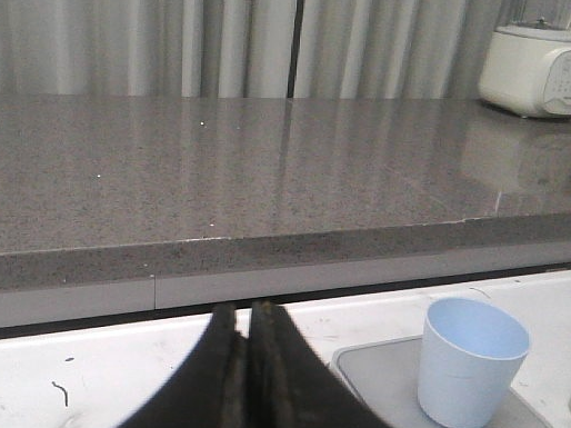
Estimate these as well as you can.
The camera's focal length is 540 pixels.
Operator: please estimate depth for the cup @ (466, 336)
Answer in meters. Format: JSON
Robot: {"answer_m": 0.443}
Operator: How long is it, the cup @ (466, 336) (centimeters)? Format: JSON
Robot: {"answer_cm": 10.2}
